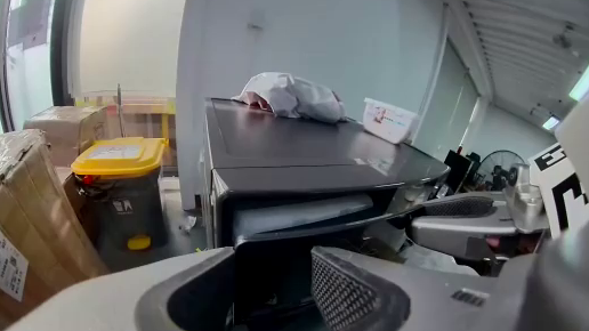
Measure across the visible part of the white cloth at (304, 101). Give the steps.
Physical span ~ 26.4 cm
Edges: (247, 82), (344, 114)
Span in the image = sqrt((344 - 247)**2 + (114 - 82)**2) = 102 px
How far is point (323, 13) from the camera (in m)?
0.814
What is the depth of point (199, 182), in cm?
105.6
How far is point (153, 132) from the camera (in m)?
1.264
